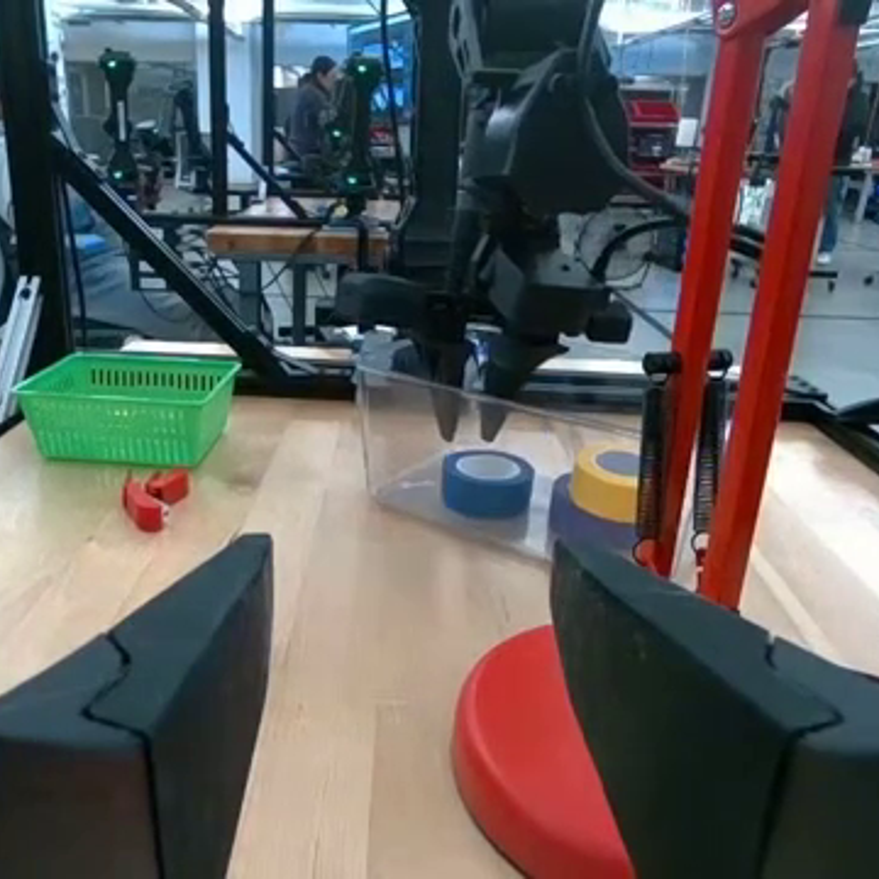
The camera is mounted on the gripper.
How far are you from the blue tape roll? Measure from the fingertips. Use inches. Tell me briefly.
Answer: The blue tape roll is located 15.2 inches from the end effector's fingertips.
